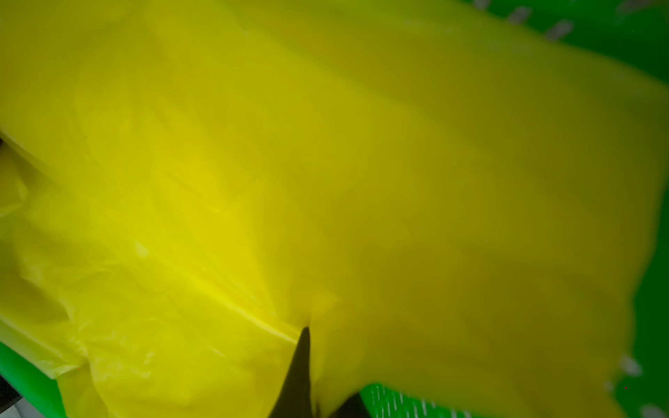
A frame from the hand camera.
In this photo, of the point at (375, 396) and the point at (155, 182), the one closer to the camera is the point at (155, 182).
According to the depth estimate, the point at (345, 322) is 12.6 centimetres from the camera.
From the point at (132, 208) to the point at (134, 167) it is 1.9 centimetres.
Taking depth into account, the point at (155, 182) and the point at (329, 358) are 10.6 centimetres apart.
